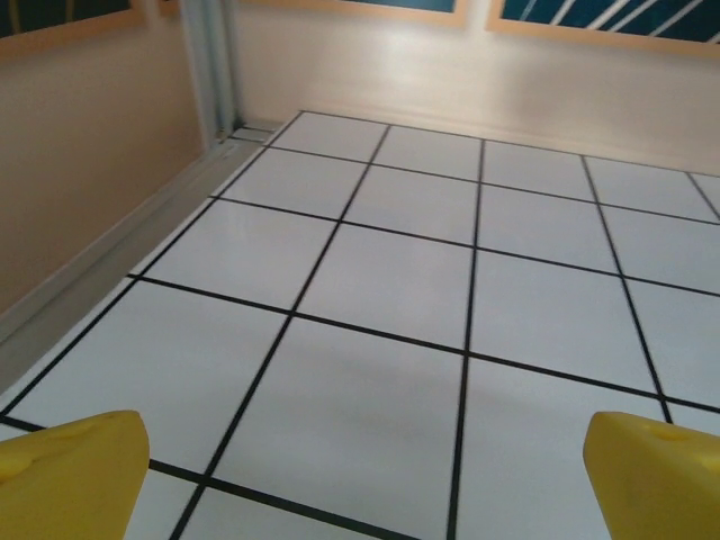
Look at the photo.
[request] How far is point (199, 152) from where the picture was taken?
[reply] Approximately 48.3 cm.
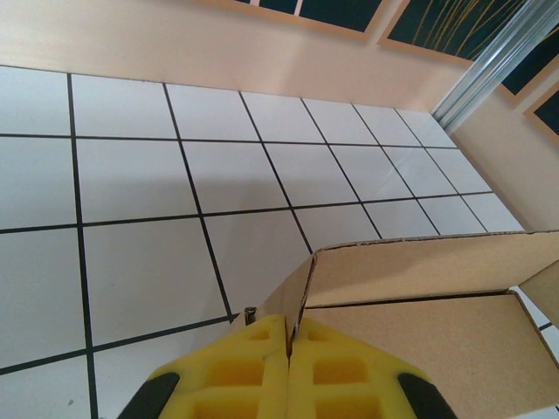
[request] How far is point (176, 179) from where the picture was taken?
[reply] Approximately 33.9 cm.
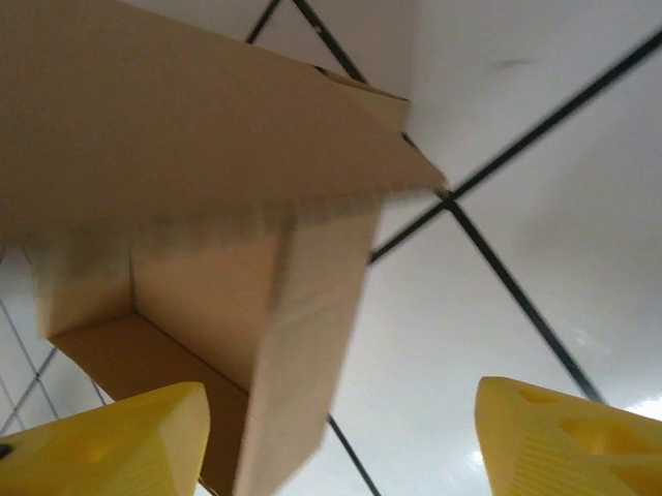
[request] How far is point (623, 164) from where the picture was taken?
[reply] Approximately 10.5 cm.
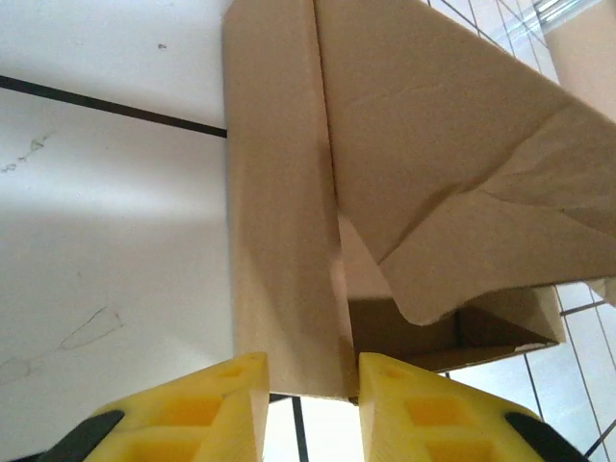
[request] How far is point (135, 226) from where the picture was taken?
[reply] Approximately 11.8 cm.
